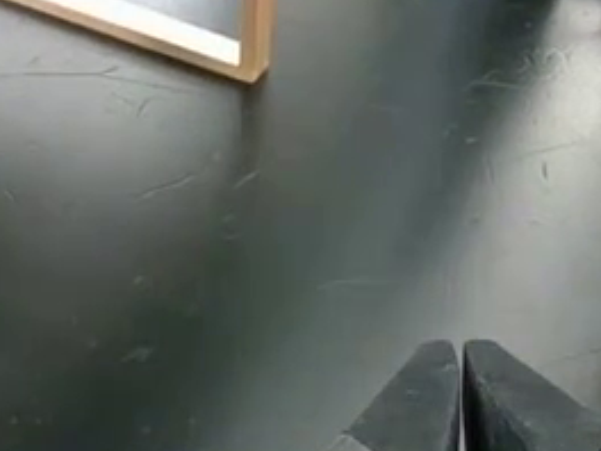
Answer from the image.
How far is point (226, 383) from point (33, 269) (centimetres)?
9 centimetres.
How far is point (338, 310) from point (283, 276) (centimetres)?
3 centimetres.
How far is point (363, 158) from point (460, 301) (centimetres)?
9 centimetres.
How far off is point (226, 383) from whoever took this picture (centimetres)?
27 centimetres.
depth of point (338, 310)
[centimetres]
30 centimetres.
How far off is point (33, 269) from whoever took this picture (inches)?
12 inches.
